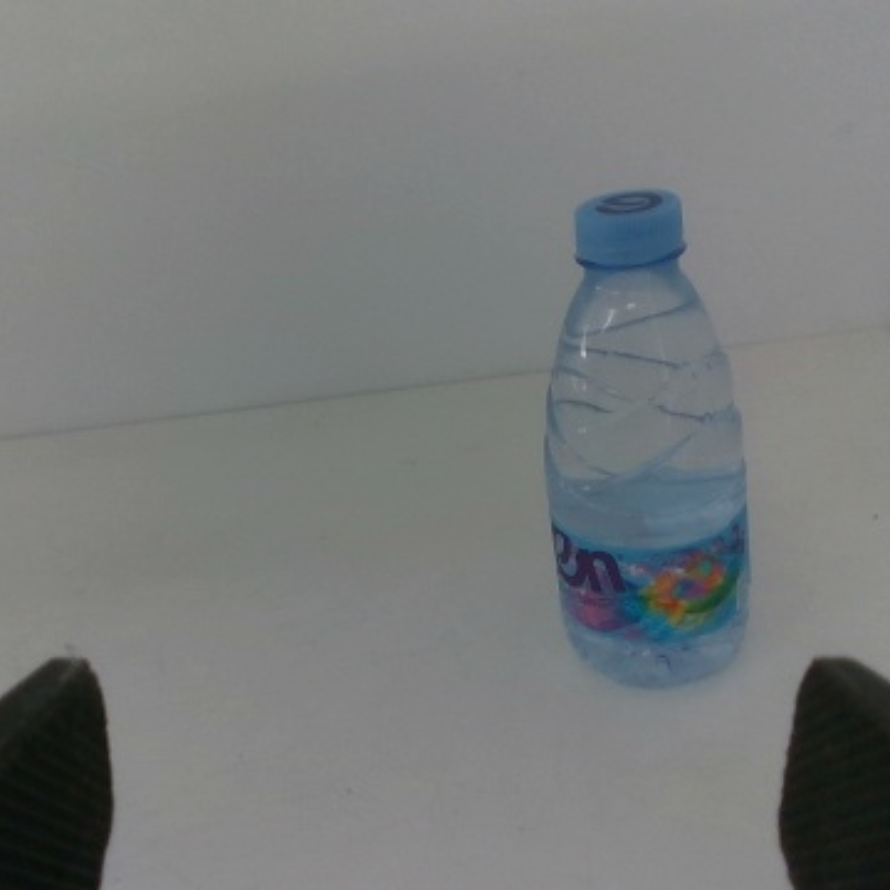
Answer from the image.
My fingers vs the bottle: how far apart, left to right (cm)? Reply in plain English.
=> My estimate is 6.7 centimeters to the right.
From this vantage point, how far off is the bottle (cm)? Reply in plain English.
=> Close to 32.8 centimeters.
